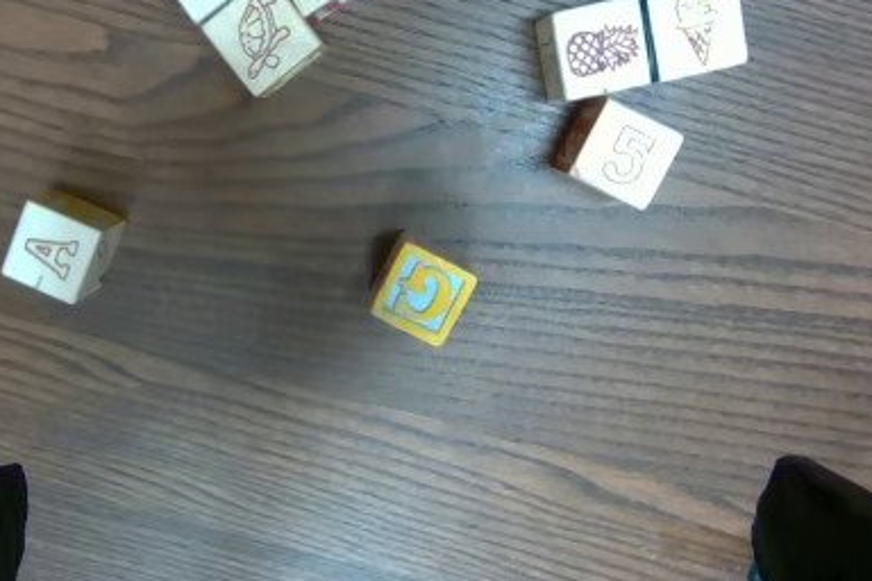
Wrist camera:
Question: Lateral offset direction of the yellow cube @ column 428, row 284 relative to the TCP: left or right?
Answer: right

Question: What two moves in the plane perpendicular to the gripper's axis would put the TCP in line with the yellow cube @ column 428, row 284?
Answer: 2.4 cm right; 5.9 cm down

